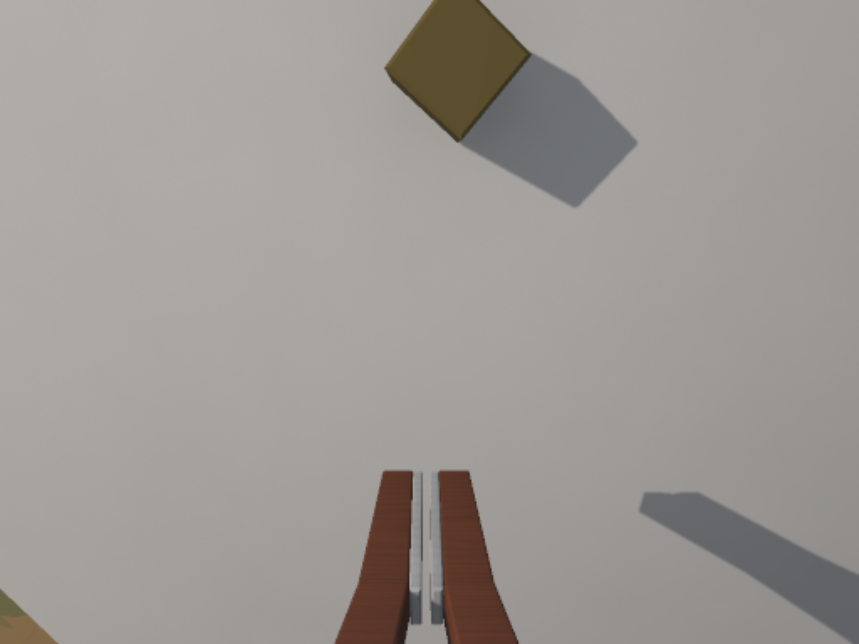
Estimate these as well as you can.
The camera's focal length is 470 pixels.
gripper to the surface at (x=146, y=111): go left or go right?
left
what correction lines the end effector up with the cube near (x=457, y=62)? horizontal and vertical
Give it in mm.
right: 8 millimetres, then up: 97 millimetres
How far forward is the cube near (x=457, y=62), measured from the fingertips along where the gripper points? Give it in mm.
40 millimetres
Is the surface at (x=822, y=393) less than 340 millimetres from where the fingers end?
yes
